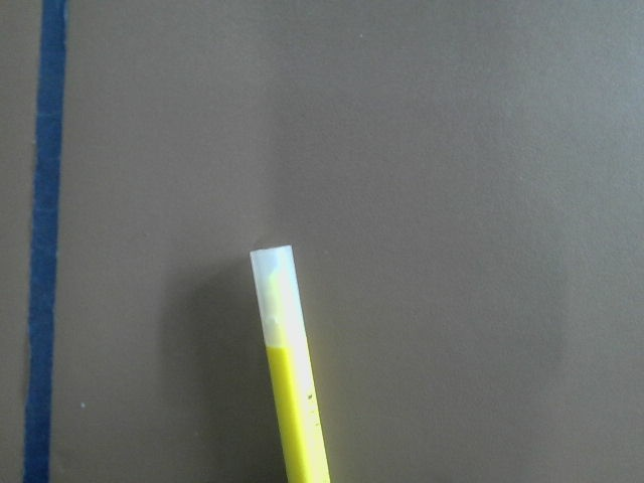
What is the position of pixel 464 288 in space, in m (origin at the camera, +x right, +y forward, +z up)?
(0.056, 0.185, -0.019)

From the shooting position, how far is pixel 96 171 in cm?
17.8

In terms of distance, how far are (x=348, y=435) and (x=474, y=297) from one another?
2.92 inches

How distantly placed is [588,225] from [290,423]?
0.140 metres

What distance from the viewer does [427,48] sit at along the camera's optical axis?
182 millimetres

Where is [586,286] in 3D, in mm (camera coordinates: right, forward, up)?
(106, 187, -19)

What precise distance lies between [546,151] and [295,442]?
14.8 cm

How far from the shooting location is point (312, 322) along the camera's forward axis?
0.599 ft

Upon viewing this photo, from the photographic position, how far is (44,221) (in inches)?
6.98

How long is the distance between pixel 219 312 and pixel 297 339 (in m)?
0.033

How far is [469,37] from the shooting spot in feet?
0.599

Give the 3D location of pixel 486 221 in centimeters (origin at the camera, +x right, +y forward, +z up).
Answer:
(6.5, 18.5, 0.7)

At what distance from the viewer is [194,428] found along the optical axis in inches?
7.16

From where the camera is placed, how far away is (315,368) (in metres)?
0.183

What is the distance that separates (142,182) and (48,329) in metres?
0.067

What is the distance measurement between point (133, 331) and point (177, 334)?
0.67 inches

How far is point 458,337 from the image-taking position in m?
0.185

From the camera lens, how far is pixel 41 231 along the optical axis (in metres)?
0.177
